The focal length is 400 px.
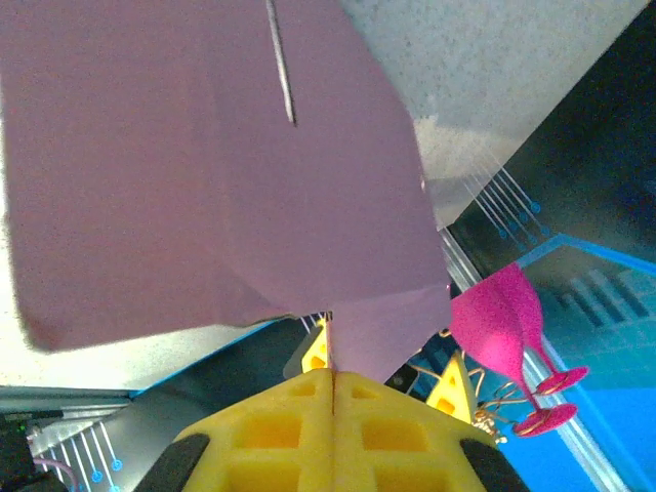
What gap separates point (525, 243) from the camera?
0.707 m

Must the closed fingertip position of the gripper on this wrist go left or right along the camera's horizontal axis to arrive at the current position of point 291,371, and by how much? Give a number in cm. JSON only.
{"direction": "left", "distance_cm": 2.4}

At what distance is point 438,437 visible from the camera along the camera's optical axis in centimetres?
6.2

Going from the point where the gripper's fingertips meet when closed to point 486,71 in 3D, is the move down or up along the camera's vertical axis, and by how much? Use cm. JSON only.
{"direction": "up", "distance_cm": 18.0}

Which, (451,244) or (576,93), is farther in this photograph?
(451,244)

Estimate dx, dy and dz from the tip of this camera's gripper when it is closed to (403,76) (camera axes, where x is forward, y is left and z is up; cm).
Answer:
(18.2, -5.1, 15.1)

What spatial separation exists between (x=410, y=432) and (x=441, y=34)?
258 mm

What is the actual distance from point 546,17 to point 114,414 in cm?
88.7

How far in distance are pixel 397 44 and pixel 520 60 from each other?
172mm

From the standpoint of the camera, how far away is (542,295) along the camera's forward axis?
0.728m

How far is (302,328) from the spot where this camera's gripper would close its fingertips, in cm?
76.7

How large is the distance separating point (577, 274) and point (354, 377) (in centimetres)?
67.2

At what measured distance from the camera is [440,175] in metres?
0.524

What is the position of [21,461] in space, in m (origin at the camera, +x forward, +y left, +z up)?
(0.444, 0.344, -0.242)

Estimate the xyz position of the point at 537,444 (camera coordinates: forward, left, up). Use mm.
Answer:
(796, -423, -401)

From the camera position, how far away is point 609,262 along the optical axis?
565 mm

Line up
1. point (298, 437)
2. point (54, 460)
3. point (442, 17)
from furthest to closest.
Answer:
point (54, 460) → point (442, 17) → point (298, 437)

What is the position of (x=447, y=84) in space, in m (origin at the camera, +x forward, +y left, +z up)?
(0.318, -0.096, 0.129)

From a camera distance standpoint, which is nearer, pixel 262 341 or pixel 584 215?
pixel 584 215

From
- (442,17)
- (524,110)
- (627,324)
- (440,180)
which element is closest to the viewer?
(442,17)

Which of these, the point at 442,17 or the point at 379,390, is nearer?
the point at 379,390

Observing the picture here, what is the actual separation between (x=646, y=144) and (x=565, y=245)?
0.211 metres

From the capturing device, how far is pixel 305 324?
848 millimetres

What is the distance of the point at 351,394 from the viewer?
0.078 m

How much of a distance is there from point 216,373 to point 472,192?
601 millimetres

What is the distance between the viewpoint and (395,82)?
27.6 cm

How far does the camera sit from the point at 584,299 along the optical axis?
0.639 m
